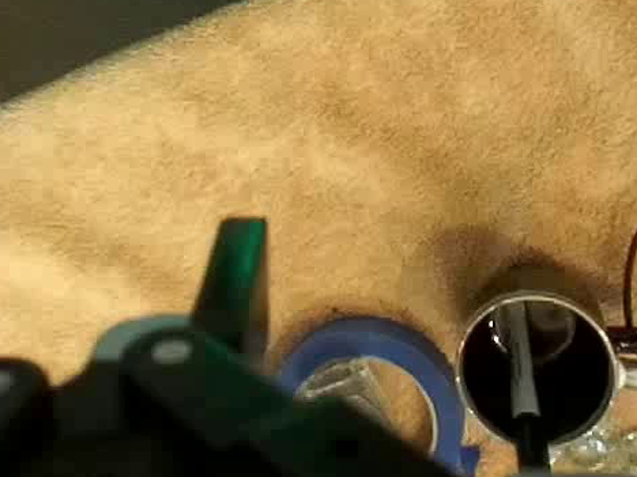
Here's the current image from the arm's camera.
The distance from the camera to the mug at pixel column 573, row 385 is 499 millimetres.
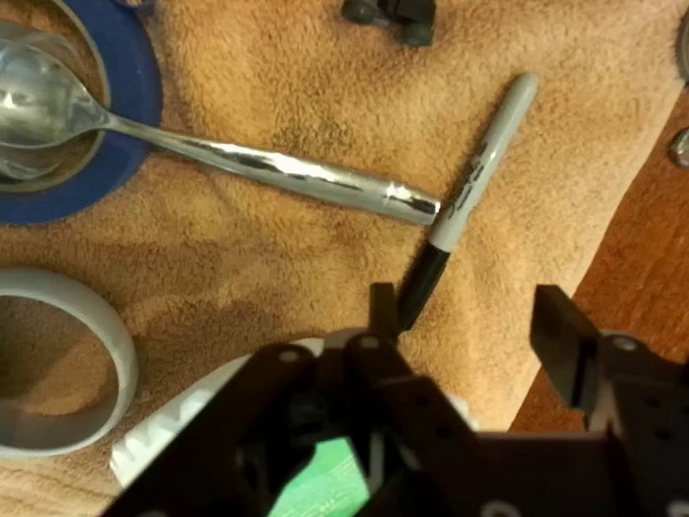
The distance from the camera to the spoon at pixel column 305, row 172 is 226 millimetres.
